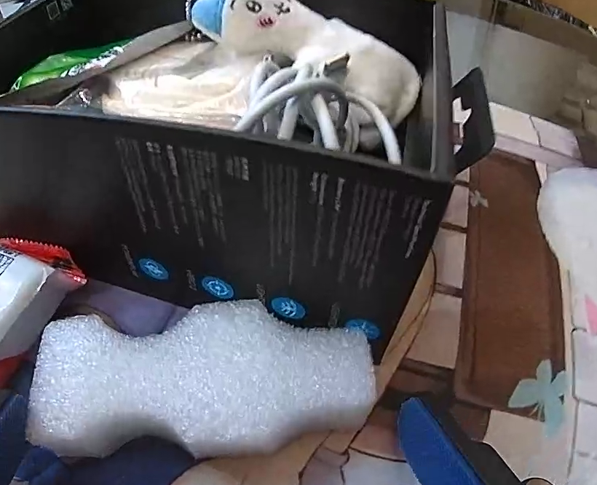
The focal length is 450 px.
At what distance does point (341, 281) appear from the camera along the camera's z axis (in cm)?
10.8

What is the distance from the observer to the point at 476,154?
115 millimetres

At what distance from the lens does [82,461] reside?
4.20 inches

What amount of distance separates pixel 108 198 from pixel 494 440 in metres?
0.13

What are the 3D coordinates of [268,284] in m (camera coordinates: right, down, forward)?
(-0.008, 0.011, 0.117)

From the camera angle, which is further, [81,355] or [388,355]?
[388,355]

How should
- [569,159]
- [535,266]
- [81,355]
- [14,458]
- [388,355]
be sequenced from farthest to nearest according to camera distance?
1. [569,159]
2. [535,266]
3. [388,355]
4. [81,355]
5. [14,458]

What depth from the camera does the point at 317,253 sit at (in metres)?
0.10

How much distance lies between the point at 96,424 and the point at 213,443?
29mm

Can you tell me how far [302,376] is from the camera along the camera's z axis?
0.11 m

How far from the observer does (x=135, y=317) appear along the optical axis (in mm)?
140

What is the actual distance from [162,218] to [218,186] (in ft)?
0.08

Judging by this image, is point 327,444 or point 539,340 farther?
point 539,340

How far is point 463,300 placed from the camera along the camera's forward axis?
152 millimetres

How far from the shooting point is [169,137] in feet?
0.29

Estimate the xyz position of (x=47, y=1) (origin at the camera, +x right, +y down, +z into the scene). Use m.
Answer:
(-0.111, -0.118, 0.164)

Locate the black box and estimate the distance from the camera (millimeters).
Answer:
(195, 205), 102 millimeters

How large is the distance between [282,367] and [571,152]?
0.708 feet
